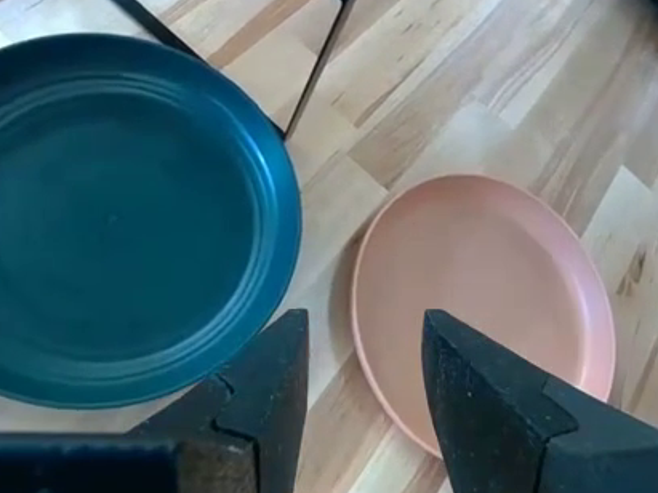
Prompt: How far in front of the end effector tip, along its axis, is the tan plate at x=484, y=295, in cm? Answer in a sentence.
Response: For the fingertips to be even with the tan plate at x=484, y=295, the arm must advance 21.8 centimetres.

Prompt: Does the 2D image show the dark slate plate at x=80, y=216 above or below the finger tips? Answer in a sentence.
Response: The dark slate plate at x=80, y=216 appears above the finger tips in the 2D image.

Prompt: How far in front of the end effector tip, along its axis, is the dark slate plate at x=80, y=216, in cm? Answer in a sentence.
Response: For the fingertips to be even with the dark slate plate at x=80, y=216, the arm must advance 16.6 centimetres.

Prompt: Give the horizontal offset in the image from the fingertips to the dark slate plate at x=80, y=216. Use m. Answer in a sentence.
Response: The lateral move that lines the hand up with the dark slate plate at x=80, y=216 is 0.141 metres to the left.

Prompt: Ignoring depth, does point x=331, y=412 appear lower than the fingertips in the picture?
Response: Yes.

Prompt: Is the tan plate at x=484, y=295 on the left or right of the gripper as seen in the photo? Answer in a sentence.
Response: In this image, the tan plate at x=484, y=295 sits on the gripper's right.

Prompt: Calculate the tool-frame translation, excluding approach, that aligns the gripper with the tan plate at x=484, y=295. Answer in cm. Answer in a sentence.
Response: The alignment correction needed for the tan plate at x=484, y=295 in gripper coordinates is 9.5 centimetres to the right and 9.6 centimetres down.

